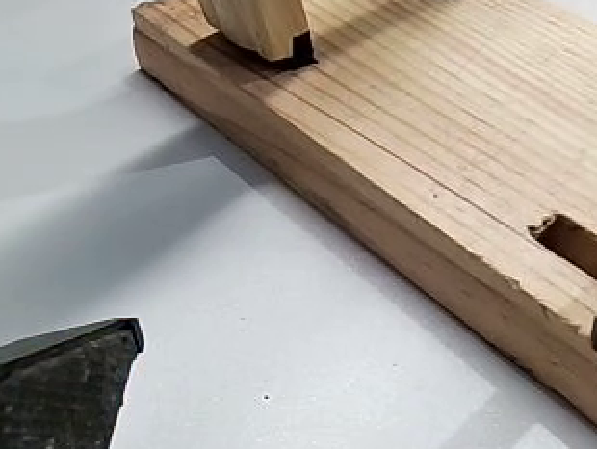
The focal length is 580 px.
distance camera the spot at (455, 184)

About 17.4 cm.

how far away is the spot at (287, 103) from the board seen at (486, 120)

Somewhere around 6.6 cm.

From the camera, how far is the board seen at (486, 120)?

Roughly 19.6 cm.

Less than 30 cm between the lens and the spot at (316, 149)?

Yes.

From where this photo was taken, how far away is the spot at (287, 103)?

Approximately 20.0 cm.

Say whether the spot at (99, 411) sits closer to the lens than the spot at (576, 363) does.

Yes.

Depth estimate for the spot at (513, 320), please.

It's about 15.1 cm away.

How far off is the spot at (158, 309) from whoever took this picture?

The spot at (158, 309) sits about 17.0 cm away.

